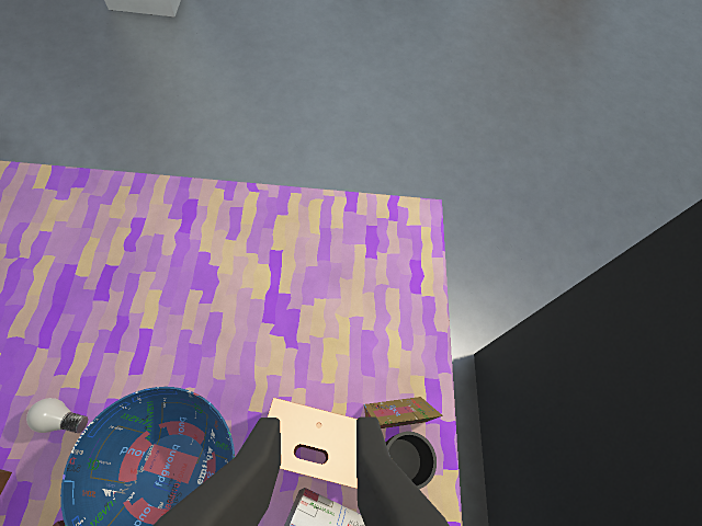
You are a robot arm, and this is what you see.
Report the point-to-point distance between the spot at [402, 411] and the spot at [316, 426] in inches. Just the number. 3.6
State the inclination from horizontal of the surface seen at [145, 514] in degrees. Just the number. 50
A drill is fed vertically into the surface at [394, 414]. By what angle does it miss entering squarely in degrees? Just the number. 68
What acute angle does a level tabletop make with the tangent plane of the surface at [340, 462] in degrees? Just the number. 0
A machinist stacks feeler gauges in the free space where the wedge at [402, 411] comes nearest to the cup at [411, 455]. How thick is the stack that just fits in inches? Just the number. 0.3
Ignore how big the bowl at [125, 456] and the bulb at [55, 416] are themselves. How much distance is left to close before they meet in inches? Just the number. 1.6
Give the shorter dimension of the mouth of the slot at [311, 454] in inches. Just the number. 0.5
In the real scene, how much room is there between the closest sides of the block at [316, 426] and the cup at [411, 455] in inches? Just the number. 0.7
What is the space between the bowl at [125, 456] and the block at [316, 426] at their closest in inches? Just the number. 0.6
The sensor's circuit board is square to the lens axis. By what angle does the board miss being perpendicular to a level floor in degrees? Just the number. 64
